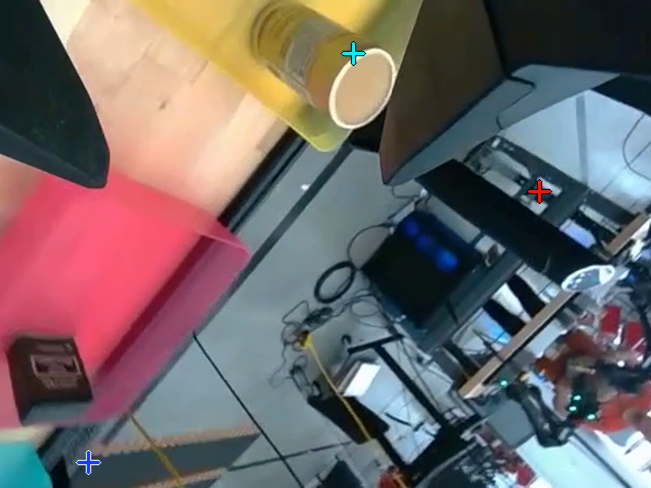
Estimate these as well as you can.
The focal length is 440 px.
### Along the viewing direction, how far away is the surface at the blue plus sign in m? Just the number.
2.22

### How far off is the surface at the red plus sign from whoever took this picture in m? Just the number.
2.89

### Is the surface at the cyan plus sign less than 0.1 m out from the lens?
No

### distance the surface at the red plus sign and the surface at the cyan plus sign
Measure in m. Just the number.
2.93

